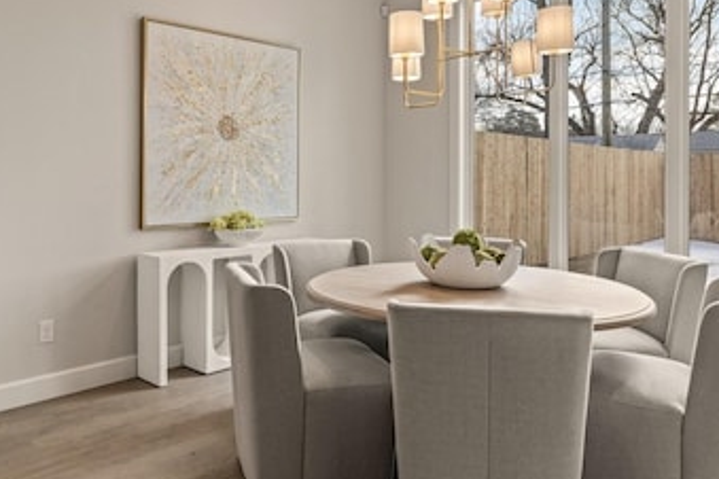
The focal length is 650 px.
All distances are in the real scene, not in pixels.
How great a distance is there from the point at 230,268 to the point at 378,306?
1.84 ft

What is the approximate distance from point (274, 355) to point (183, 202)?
1.82 metres

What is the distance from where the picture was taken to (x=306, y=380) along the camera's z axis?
2.26 m

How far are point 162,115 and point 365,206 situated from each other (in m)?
1.91

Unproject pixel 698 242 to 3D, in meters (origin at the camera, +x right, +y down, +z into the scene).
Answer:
(1.89, 0.00, 3.82)

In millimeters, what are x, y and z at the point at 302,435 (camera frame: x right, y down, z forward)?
(-197, 642, 2246)

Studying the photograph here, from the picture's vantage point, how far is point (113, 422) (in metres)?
2.98

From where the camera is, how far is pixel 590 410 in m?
2.24

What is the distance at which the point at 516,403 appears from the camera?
1772mm

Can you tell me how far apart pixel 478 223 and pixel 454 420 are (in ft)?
10.1

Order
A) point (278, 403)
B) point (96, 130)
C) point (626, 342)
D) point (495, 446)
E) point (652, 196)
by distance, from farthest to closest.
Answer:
point (652, 196) > point (96, 130) > point (626, 342) > point (278, 403) > point (495, 446)

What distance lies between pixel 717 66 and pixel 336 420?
293cm

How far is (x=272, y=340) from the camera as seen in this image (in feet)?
7.11

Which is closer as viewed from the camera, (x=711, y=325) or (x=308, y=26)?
(x=711, y=325)

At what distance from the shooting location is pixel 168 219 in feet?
12.0

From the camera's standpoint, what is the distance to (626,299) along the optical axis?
2.36 metres

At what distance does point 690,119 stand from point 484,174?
1377 mm

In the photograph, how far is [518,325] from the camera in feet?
5.61

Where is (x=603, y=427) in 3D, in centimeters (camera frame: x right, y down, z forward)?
(77, 59, 223)

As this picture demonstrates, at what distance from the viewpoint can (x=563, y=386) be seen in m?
1.75

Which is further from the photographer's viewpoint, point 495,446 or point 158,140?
point 158,140

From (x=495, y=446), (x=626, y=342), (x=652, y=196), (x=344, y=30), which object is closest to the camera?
(x=495, y=446)

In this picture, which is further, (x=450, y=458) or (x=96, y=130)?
(x=96, y=130)
